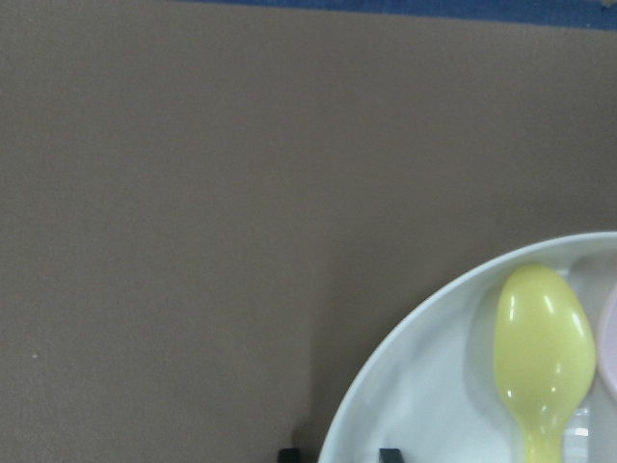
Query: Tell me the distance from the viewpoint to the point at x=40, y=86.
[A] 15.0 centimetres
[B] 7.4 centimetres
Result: [A]
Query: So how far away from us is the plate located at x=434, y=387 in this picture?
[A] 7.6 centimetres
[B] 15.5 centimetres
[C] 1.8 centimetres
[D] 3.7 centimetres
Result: [B]
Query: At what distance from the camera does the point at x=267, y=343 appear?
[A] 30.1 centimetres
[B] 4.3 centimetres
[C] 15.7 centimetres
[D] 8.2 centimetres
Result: [C]
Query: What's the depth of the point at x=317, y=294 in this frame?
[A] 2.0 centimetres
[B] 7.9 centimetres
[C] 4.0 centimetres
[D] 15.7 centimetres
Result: [D]
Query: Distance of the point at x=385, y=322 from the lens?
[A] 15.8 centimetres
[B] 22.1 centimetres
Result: [A]
